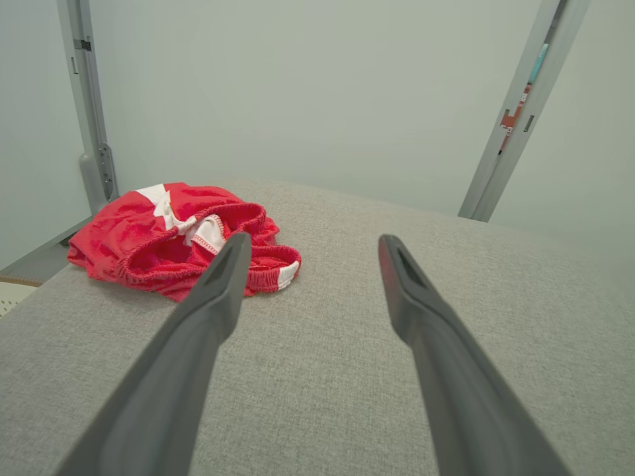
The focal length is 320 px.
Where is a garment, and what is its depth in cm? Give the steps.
Position in the image: (178, 242)
Edges: (69, 249), (276, 235)
Size in the image = √((276 − 69)² + (249 − 235)²) = 207 px
True size ≈ 19.6 cm
Distance from the camera = focal length × true size / size in the image = 320 × 19.6 / 207 = 30.3 cm
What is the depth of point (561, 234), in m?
0.748
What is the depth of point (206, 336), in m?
0.074
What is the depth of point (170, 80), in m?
0.779
